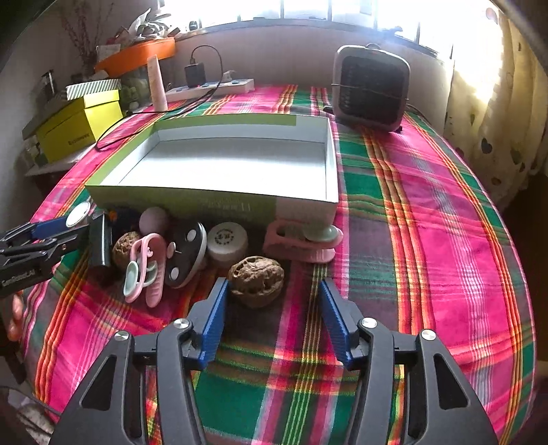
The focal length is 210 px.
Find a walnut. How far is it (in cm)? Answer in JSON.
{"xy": [256, 280], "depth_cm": 10.6}
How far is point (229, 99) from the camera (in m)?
0.385
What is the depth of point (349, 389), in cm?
8.4
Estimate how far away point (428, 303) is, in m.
0.111
